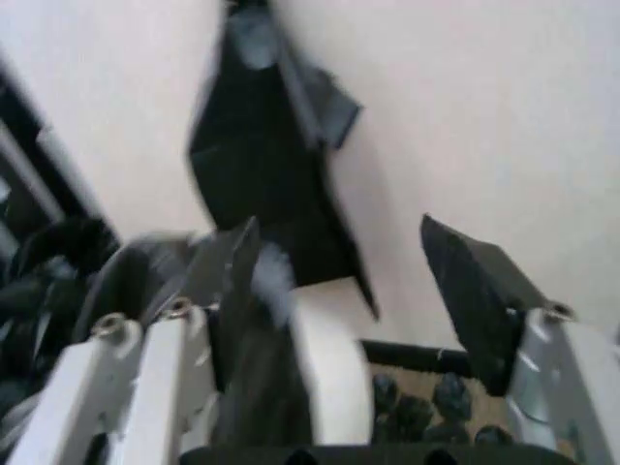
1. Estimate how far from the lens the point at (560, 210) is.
390 mm
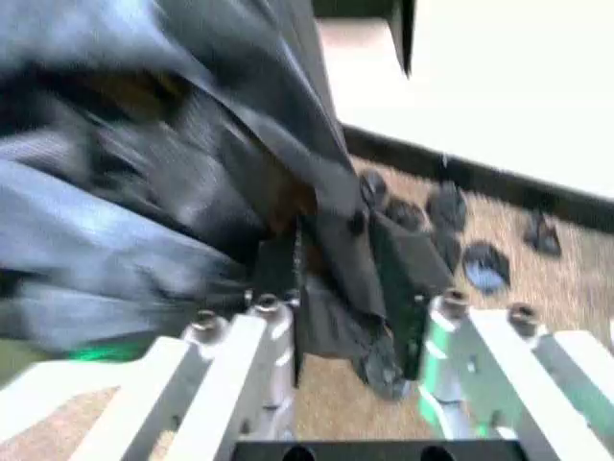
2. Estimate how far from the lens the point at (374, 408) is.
411 mm
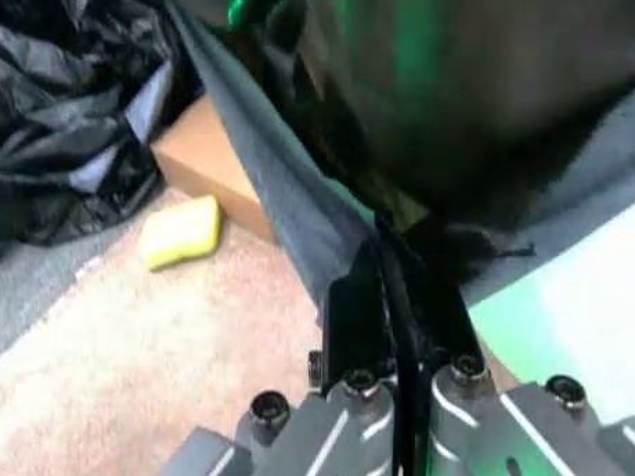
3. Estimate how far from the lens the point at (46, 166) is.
753 mm
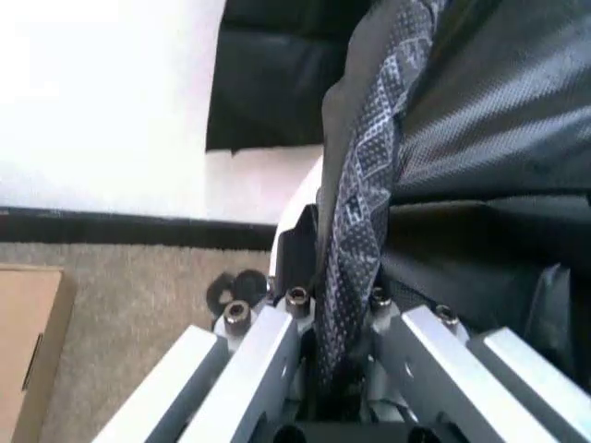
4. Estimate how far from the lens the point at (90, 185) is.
420 mm
